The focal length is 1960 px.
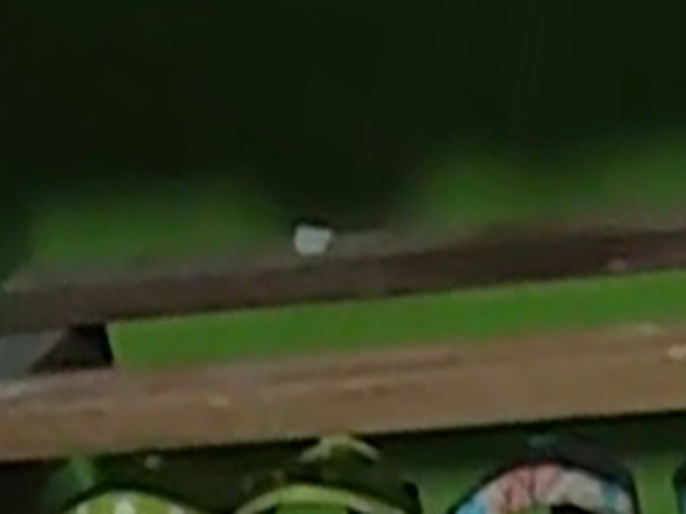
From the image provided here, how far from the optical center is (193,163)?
1.19m

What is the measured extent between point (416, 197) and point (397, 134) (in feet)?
0.21

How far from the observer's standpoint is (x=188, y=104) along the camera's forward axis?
1156 millimetres

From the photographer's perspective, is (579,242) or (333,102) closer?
(579,242)

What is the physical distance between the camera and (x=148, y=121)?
3.794ft

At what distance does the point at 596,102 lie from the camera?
1.25 metres

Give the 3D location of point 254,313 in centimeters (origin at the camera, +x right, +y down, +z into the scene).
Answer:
(-4.1, 2.7, 93.7)

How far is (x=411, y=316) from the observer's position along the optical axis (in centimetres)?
91.9

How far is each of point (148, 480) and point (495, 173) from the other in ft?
1.47

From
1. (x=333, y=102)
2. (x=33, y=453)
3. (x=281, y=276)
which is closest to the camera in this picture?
(x=33, y=453)

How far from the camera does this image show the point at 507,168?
1.25 metres

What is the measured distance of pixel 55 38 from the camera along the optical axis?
1.15 meters

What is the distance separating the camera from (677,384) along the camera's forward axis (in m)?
0.70

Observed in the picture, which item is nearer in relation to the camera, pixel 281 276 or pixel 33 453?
pixel 33 453

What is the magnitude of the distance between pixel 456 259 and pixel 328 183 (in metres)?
0.36

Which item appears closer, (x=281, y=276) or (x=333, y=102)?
(x=281, y=276)

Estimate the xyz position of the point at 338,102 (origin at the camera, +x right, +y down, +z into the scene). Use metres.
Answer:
(-0.002, -0.092, 1.189)

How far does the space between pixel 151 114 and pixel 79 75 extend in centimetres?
4.5

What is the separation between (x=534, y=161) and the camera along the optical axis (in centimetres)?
125.8

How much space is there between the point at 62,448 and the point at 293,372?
10.2cm

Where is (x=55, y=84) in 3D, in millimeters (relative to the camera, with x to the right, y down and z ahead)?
(-162, -97, 1156)

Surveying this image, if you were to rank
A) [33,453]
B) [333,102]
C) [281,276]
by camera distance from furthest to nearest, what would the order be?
[333,102], [281,276], [33,453]

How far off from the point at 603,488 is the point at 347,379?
0.11m
